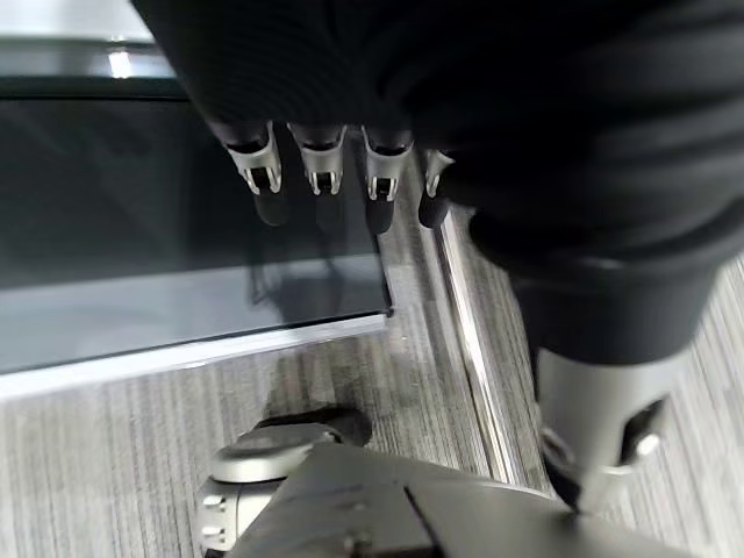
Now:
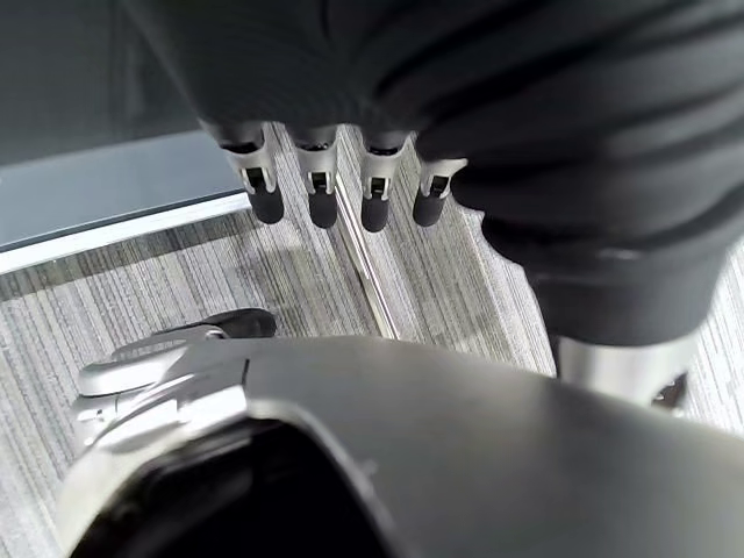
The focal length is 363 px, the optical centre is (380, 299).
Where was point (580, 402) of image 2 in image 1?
on the gripper
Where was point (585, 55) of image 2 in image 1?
on the gripper
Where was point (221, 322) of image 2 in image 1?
[326, 420]
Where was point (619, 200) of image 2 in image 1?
on the gripper
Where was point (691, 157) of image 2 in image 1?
on the gripper
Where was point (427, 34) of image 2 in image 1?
on the gripper
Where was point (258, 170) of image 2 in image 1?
on the gripper
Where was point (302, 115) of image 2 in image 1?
on the gripper
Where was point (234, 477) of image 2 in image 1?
out of view
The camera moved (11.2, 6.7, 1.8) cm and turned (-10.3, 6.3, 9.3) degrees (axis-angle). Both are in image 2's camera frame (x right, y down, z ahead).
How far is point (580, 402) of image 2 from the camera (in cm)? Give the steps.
Match in image 1: it moves with the camera, so can't triangulate
Estimated depth ≈ 6.5 cm
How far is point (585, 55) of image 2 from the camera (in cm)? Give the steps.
Match in image 1: it moves with the camera, so can't triangulate
Estimated depth ≈ 4.8 cm
